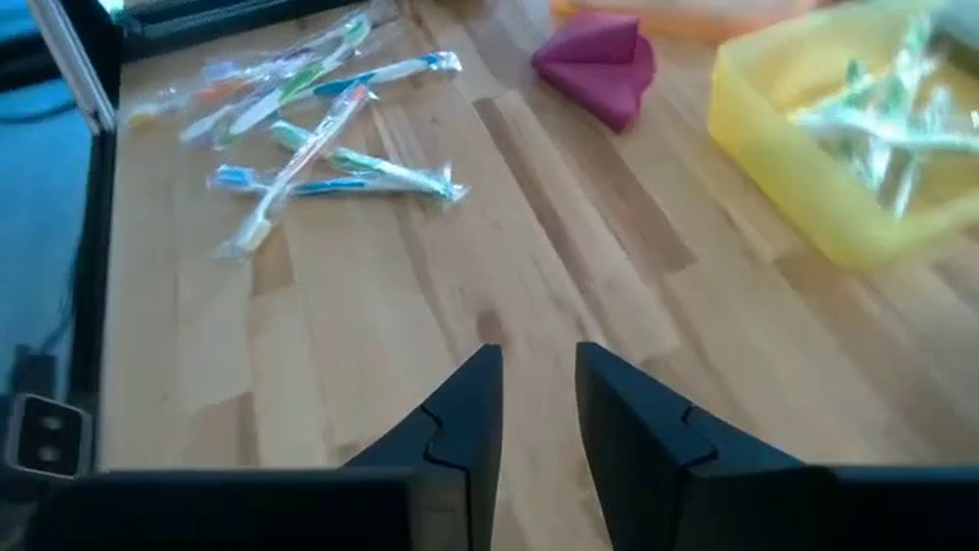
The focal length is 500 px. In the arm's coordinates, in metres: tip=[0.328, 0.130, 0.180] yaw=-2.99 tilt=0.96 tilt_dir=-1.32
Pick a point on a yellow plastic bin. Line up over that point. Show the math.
Yellow plastic bin: at (780, 68)
Where the gripper would land: (566, 502)
Offset right in the picture: about 0.197 m
Offset up in the picture: about 0.316 m
Picture right, in the arm's axes = (cos(yaw), sin(yaw)) = (cos(-2.99), sin(-2.99)) = (-0.989, -0.151)
Picture up, in the arm's axes = (-sin(yaw), cos(yaw)) = (0.151, -0.989)
Move = offset right * picture right + offset up * picture up = 0.197 * (-0.989, -0.151) + 0.316 * (0.151, -0.989) = (-0.147, -0.342) m
Goal = tip + move = (0.328, 0.130) + (-0.147, -0.342) = (0.181, -0.212) m
Distance to move = sqrt((-0.147)^2 + (-0.342)^2) = 0.372 m
Lined up to begin with (within 0.02 m)? 0.372 >= 0.02, so no
